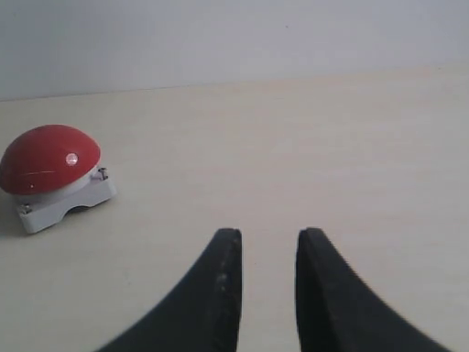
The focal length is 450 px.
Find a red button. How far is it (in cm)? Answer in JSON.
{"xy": [48, 159], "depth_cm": 41.2}
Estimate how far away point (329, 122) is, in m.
0.566
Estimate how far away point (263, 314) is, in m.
0.324
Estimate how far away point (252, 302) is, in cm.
33.4
